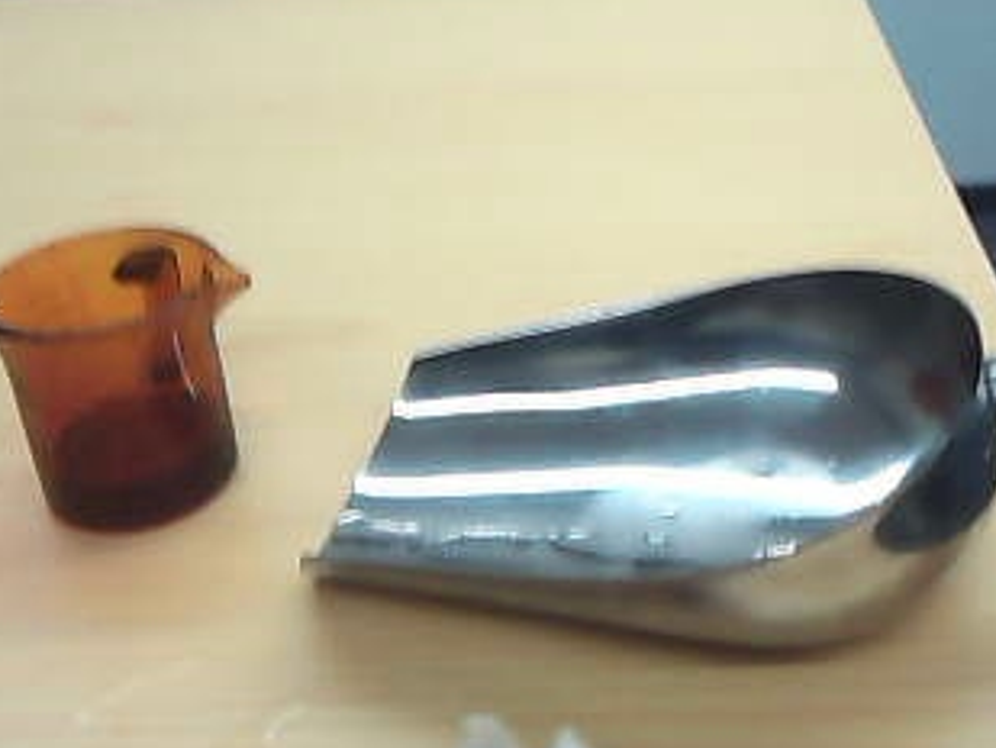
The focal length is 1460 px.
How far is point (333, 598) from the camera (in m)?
0.360
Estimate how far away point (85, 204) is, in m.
0.563
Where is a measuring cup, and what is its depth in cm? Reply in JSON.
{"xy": [101, 320], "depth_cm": 39.3}
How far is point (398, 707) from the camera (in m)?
0.327
